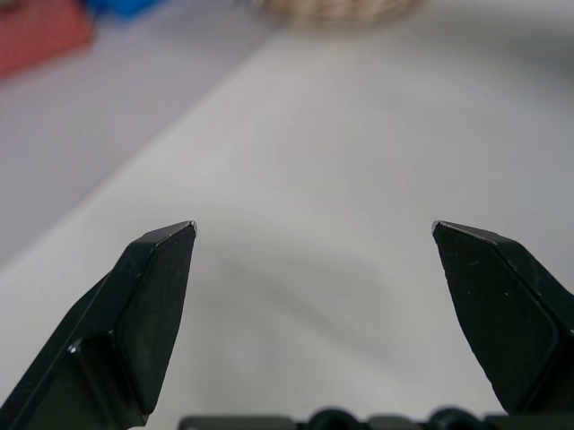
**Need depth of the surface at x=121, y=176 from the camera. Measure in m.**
The surface at x=121, y=176 sits about 0.284 m away.

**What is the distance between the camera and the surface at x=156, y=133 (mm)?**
308 mm.

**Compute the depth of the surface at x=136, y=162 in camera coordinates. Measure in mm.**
I'd estimate 291 mm.

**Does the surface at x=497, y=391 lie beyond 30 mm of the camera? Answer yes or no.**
yes

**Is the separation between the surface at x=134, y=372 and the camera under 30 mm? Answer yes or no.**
no

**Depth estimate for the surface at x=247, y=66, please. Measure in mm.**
The camera is 344 mm from the surface at x=247, y=66.

